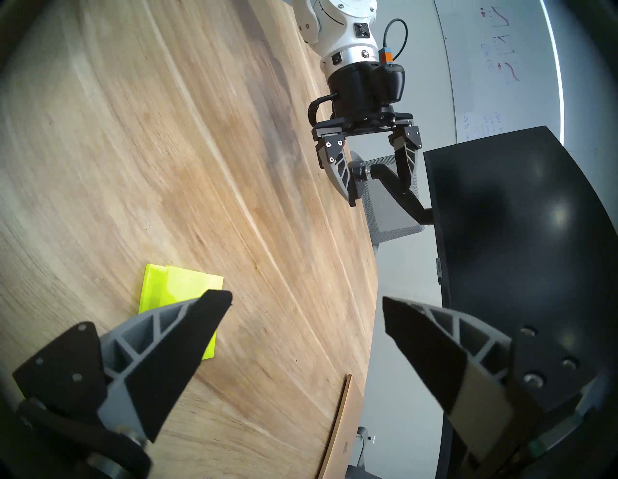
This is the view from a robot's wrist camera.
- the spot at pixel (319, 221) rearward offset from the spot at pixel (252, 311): 8 in
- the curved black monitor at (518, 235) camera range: 15 in
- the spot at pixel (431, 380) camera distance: 3 in
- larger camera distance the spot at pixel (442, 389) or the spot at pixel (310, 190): the spot at pixel (310, 190)
